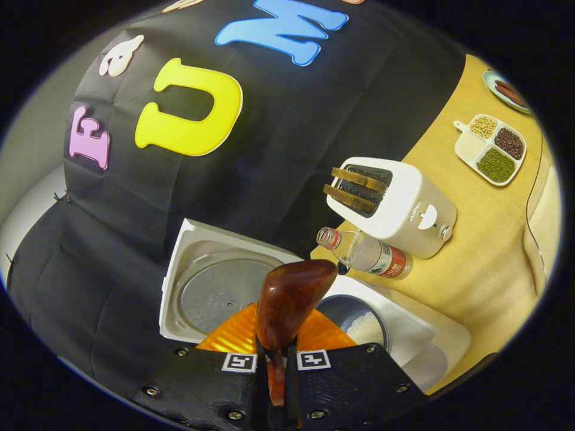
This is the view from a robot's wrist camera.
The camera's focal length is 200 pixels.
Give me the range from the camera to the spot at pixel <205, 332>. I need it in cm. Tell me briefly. Maybe 22.0 cm.
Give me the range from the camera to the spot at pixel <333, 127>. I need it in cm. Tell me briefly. Maybe 42.9 cm.
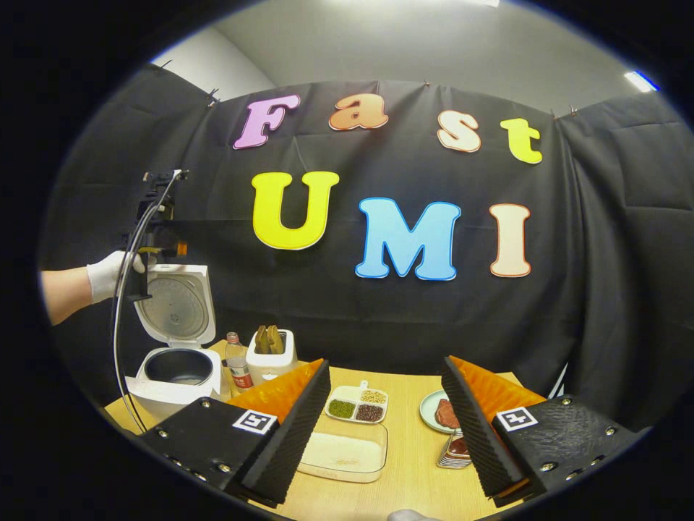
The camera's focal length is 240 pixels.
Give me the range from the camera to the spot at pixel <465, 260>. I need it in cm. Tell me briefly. Maybe 69.4 cm.
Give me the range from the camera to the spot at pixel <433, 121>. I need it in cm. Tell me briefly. Maybe 70.4 cm.
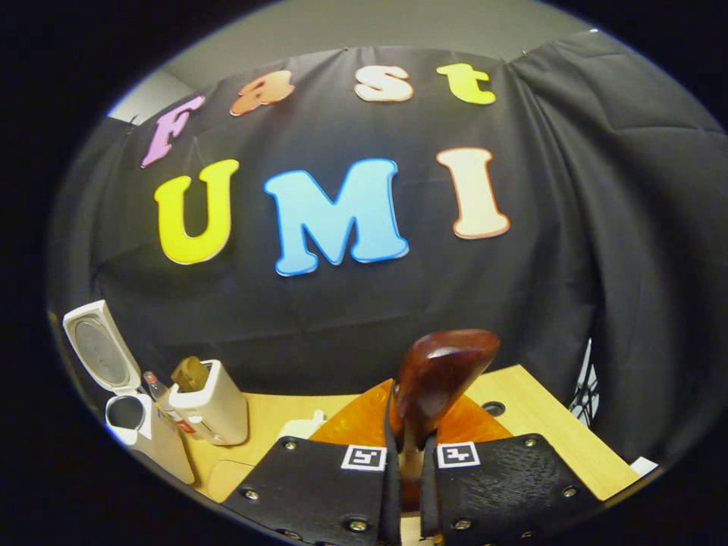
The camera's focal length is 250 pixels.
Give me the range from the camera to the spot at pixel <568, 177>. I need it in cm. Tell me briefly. Maybe 50.2 cm.
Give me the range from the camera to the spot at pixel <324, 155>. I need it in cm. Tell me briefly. Maybe 56.1 cm.
